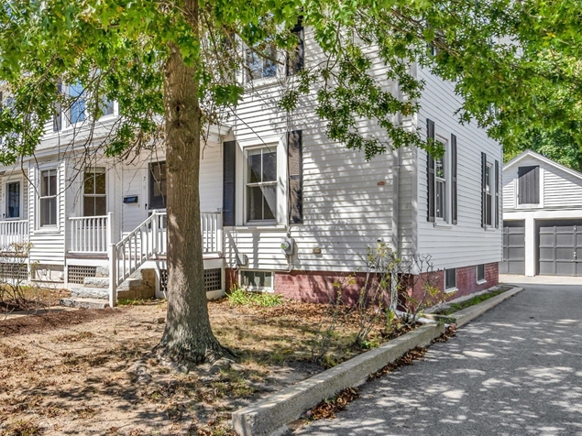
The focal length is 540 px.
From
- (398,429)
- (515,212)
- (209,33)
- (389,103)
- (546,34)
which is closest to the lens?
(398,429)

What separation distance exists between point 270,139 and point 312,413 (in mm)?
6917

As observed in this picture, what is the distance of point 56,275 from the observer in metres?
13.0

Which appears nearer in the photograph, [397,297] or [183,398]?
[183,398]

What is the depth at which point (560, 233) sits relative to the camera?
76.1ft

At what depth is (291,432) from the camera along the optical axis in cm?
472

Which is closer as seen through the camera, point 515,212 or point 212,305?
point 212,305

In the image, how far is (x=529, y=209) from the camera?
76.2 feet

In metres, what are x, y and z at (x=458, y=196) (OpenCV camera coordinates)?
(3.79, -0.50, 12.35)

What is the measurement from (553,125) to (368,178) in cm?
364

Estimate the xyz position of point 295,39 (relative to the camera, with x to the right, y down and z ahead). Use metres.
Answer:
(0.06, -2.44, 7.25)

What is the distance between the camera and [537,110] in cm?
686

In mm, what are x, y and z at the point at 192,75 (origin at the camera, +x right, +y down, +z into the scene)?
(-1189, -1712, 6332)

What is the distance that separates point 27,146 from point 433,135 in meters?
7.37

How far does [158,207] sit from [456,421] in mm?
9230

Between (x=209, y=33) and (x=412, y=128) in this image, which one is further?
(x=412, y=128)

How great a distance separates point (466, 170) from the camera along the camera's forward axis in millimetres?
13007

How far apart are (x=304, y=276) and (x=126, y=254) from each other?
361 centimetres

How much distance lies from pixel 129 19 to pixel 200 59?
236 centimetres

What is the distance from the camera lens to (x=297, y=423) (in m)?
4.89

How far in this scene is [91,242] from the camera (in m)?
12.0

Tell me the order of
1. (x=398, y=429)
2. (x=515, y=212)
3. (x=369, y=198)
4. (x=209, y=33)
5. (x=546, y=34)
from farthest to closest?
(x=515, y=212), (x=369, y=198), (x=209, y=33), (x=546, y=34), (x=398, y=429)

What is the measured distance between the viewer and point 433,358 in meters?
7.38
